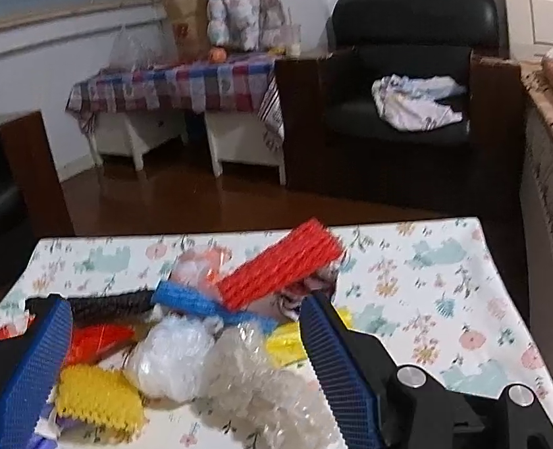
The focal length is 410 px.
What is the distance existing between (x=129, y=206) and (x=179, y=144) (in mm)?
831

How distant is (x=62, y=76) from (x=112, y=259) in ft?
6.614

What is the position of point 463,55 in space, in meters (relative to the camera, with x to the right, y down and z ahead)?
(0.835, -0.683, 1.498)

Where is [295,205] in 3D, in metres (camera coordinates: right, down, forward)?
(0.077, -0.075, 1.590)

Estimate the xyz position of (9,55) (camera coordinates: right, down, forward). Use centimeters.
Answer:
(-133.7, -87.0, 161.0)

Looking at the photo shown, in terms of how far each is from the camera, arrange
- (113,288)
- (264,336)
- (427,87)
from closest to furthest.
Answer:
(264,336)
(113,288)
(427,87)

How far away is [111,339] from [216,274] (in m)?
0.113

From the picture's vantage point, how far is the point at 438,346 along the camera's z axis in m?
0.294

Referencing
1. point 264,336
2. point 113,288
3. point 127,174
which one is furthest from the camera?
point 127,174

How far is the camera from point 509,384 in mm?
245

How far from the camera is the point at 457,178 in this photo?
129.5 cm

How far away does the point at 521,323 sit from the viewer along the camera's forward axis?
0.945 feet

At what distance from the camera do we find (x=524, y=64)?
1291 mm

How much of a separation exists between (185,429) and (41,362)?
0.191 m

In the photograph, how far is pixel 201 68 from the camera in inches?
64.52

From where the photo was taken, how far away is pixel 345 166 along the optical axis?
1498mm

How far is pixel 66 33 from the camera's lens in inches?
73.60

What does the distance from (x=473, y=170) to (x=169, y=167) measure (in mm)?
1510

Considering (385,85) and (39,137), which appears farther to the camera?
(385,85)

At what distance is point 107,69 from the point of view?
212.0 cm

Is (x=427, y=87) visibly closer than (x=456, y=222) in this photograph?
No

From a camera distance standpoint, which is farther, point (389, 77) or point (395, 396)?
point (389, 77)

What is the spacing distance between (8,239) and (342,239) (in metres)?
1.210
